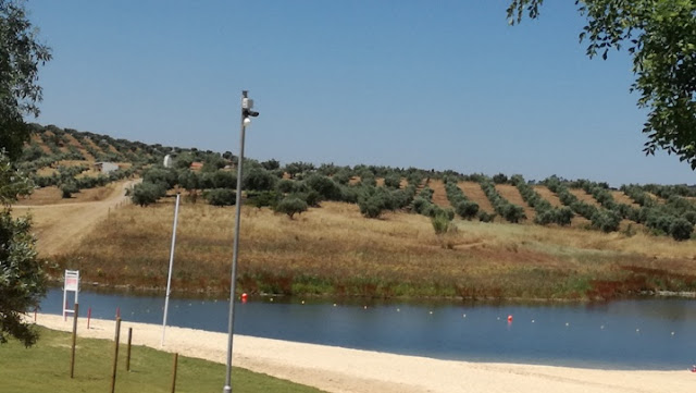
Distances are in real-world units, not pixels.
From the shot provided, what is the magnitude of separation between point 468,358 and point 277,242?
3449cm

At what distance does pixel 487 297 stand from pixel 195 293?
21043 mm

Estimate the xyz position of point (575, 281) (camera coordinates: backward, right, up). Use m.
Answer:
(-70.38, 17.69, -6.59)

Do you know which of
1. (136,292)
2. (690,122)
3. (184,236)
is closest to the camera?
(690,122)

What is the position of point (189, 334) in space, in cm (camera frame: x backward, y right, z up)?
(-3828, -668, -583)

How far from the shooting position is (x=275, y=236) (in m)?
75.9

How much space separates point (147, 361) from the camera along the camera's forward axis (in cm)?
2836

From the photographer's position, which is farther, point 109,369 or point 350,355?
point 350,355

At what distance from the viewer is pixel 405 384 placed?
99.6 feet

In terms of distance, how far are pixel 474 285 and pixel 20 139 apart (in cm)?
4886

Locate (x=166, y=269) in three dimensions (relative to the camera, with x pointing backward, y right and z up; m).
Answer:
(-64.06, -12.80, -5.15)

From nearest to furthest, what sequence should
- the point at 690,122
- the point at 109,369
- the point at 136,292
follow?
the point at 690,122 < the point at 109,369 < the point at 136,292

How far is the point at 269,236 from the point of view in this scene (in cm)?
7581

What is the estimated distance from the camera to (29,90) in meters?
20.7

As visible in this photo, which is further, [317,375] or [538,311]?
[538,311]

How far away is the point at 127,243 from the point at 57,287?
12.5 meters

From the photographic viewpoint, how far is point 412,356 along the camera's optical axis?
39.3m

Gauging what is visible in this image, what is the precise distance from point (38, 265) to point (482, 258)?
59790mm

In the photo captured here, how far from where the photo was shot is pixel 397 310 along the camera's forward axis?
56344mm

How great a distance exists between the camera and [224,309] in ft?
172

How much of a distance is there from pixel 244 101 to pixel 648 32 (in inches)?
327

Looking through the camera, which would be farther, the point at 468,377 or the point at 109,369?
the point at 468,377

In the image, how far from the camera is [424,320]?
52.6 meters
